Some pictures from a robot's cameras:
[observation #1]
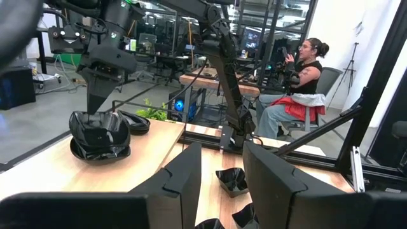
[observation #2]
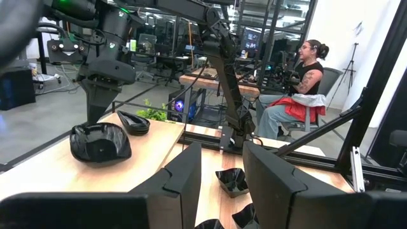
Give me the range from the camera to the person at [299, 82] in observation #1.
1.9m from the camera.
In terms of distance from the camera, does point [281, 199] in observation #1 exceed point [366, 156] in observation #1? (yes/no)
No
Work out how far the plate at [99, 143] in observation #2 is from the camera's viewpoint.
Maybe 0.3m.
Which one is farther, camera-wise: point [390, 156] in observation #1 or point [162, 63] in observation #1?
It's point [162, 63] in observation #1.
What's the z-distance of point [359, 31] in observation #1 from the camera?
Its depth is about 3.8m.
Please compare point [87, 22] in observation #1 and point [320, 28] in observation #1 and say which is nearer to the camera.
Point [87, 22] in observation #1 is closest.
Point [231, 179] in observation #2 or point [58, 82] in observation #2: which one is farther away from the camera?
It would be point [58, 82] in observation #2.
